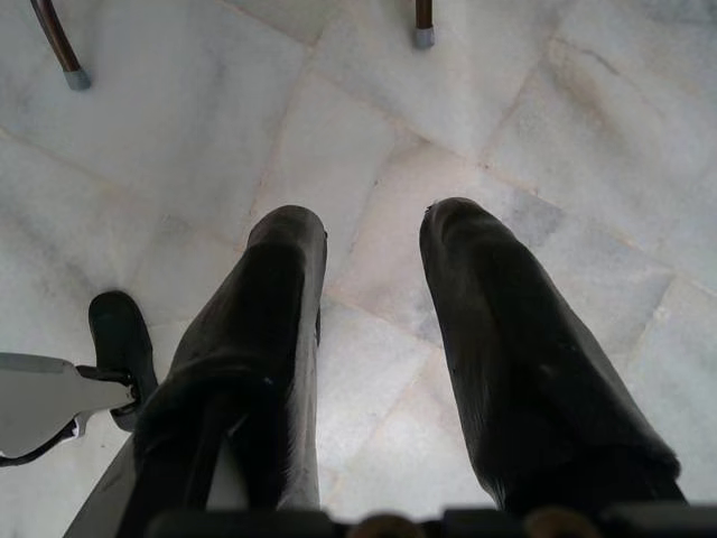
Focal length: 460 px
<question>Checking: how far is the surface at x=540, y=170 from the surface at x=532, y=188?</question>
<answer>28 millimetres</answer>
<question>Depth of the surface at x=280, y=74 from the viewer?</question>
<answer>643 millimetres</answer>
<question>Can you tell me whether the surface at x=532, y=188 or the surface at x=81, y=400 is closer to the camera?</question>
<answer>The surface at x=81, y=400</answer>
